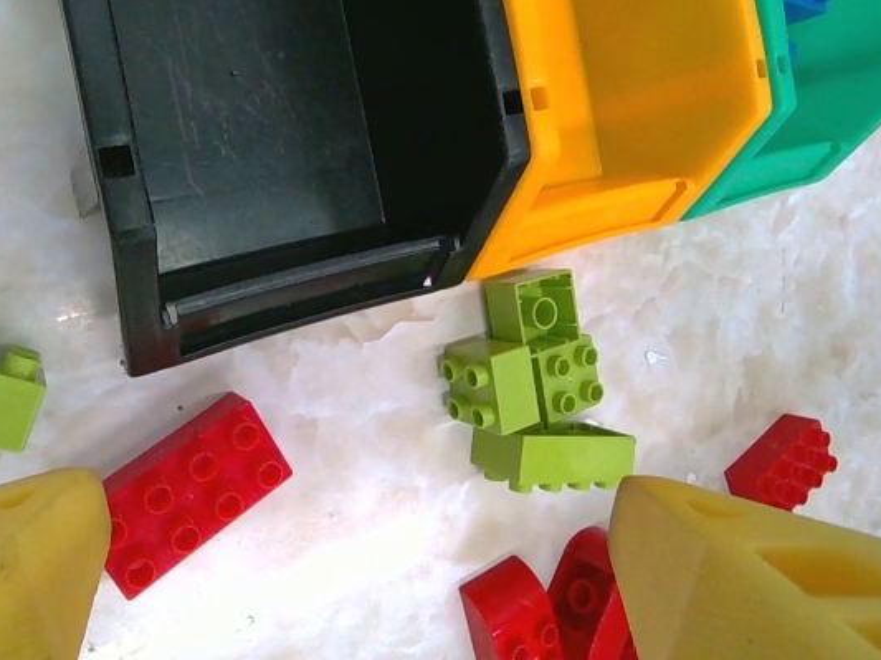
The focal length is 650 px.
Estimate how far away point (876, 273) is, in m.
0.427
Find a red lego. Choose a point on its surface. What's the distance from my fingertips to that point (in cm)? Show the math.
Where the fingertips would meet: pixel (360, 506), depth ≈ 9.4 cm
Red lego: pixel (202, 477), depth ≈ 20.7 cm
Ahead = object depth - fingertip depth = 20.7 - 9.4 = 11.3 cm
Right of the fingertips ≈ -4.9 cm
Down from the fingertips ≈ 3.2 cm
Straight-line distance = sqrt(ahead^2 + right^2 + down^2) = sqrt(11.3^2 + (-4.9)^2 + 3.2^2) = 12.7 cm
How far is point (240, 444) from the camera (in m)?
0.214
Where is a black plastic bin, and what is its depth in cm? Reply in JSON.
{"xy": [308, 146], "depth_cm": 24.4}
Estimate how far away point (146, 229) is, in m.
0.145
